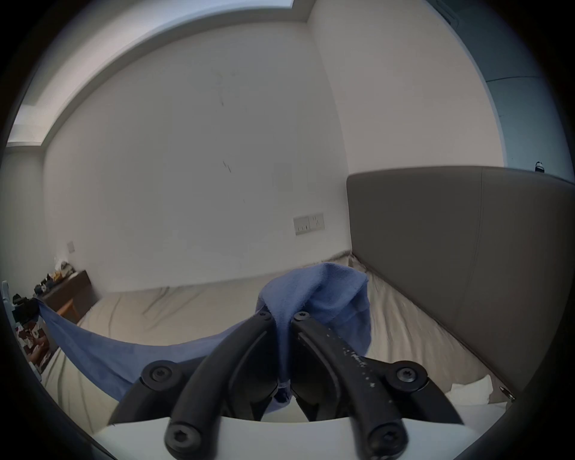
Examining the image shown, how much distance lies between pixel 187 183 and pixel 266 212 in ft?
1.56

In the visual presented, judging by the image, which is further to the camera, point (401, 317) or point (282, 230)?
point (282, 230)

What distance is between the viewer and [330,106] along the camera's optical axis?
2.714 feet

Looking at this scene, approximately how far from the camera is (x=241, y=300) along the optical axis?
2.480 feet

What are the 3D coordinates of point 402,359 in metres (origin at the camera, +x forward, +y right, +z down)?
(0.314, 0.324, 0.363)

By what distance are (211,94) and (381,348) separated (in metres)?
1.38

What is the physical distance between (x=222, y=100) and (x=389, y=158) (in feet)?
3.00

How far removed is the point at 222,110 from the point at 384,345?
126.6 centimetres

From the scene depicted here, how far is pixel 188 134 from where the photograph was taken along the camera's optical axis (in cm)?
74.6

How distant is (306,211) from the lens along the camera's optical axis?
949 millimetres

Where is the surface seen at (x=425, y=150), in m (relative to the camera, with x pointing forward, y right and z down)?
(0.393, 0.451, -0.262)

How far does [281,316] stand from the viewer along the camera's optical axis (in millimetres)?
91

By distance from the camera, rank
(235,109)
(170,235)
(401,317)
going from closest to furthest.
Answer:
(401,317) → (235,109) → (170,235)

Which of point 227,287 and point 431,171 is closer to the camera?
point 431,171

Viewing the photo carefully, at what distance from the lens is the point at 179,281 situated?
36.21 inches

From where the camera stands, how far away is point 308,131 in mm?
847

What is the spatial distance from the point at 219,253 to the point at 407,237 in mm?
926

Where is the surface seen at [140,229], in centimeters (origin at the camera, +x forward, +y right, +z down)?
(80.6, -91.9, -0.7)

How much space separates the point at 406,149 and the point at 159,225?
4.174ft

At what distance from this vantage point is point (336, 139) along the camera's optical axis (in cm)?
87.8

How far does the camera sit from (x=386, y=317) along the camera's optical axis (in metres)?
0.49

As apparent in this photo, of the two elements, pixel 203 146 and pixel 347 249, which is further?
pixel 347 249

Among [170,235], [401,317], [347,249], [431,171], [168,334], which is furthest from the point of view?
[347,249]
